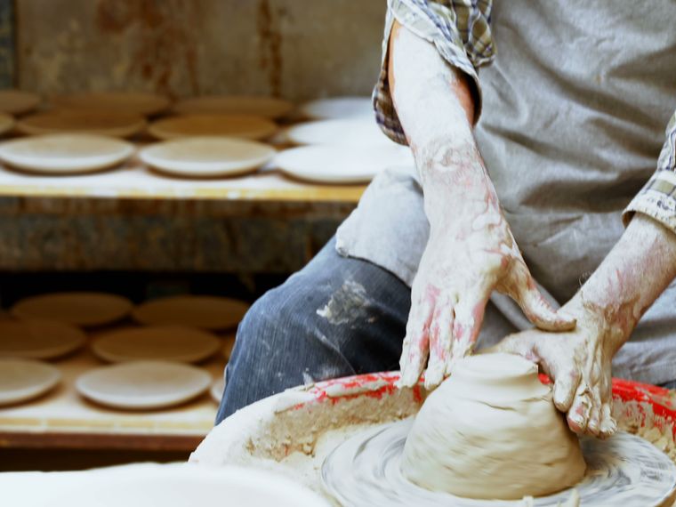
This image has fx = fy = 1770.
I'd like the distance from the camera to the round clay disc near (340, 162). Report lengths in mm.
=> 3125 mm
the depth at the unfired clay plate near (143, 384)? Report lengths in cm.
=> 320.2 cm
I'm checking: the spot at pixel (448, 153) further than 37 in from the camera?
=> Yes
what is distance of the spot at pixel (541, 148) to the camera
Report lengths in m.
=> 2.335 m
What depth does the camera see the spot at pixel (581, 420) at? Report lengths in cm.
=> 189.3 cm
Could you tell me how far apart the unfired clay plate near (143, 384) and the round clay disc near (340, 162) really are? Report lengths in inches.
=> 21.4 in
